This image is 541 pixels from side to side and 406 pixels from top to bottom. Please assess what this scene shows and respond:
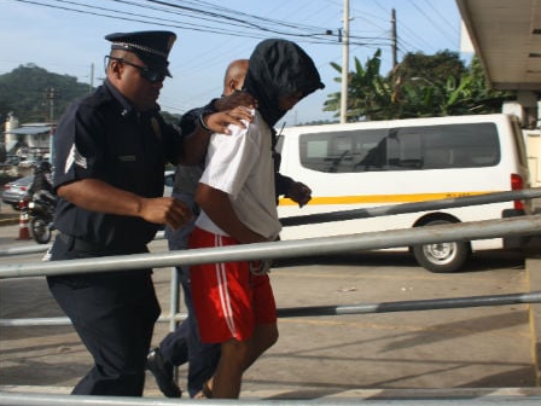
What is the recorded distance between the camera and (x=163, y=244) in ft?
41.9

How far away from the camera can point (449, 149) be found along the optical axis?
8.88 metres

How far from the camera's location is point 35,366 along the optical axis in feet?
16.7

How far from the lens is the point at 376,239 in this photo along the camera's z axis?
5.21 ft

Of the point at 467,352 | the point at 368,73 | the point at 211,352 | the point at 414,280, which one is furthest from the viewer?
the point at 368,73

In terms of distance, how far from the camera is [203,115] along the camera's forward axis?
2692 millimetres

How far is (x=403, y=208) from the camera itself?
2.91 m

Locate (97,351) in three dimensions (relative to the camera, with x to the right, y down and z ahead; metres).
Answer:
(-0.60, 0.51, 2.32)

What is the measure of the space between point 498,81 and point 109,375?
69.3 feet

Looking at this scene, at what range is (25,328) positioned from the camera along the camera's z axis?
6.28m

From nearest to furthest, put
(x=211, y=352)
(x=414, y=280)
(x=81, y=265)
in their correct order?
1. (x=81, y=265)
2. (x=211, y=352)
3. (x=414, y=280)

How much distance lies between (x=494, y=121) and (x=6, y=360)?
255 inches

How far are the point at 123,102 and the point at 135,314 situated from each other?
2.57ft

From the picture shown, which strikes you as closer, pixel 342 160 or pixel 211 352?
pixel 211 352

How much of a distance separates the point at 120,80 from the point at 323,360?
3.20 metres

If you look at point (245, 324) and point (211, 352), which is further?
point (211, 352)

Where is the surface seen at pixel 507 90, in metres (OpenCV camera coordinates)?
(8.26, -3.93, 23.53)

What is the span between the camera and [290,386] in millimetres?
4529

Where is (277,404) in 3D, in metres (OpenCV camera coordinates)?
(0.02, 0.52, 1.73)

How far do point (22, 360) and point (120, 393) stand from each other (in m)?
3.34

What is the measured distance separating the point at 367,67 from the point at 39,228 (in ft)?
40.3

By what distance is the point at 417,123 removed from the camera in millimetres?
9107

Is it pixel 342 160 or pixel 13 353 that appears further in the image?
pixel 342 160
